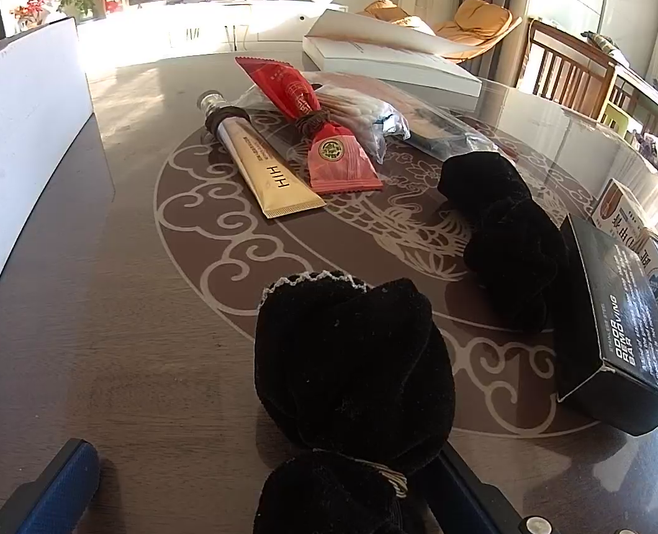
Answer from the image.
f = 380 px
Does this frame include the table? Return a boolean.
True

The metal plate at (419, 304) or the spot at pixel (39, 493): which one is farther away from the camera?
Not in view.

